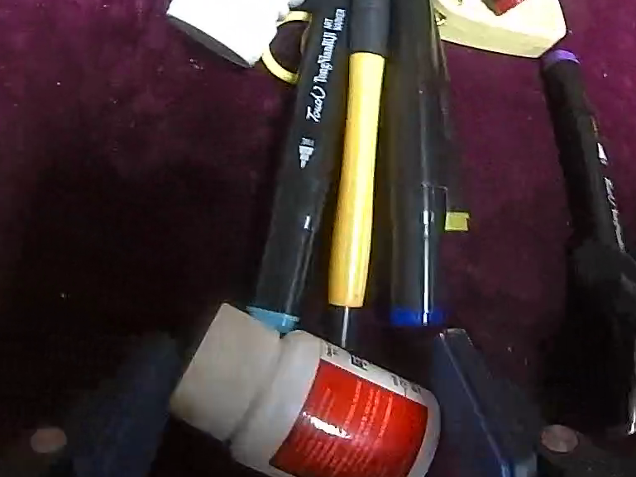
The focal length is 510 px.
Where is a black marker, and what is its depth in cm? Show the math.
Pixel: (312, 151)
Edge pixels: (288, 128), (342, 138)
Apparent span = √((342 − 288)² + (138 − 128)²) = 55 px
Real span ≈ 1.4 cm
Depth = focal length × real span / apparent span = 510 × 1.4 / 55 = 13.0 cm
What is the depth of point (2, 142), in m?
0.125
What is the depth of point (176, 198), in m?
0.135
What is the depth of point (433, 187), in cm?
13.1
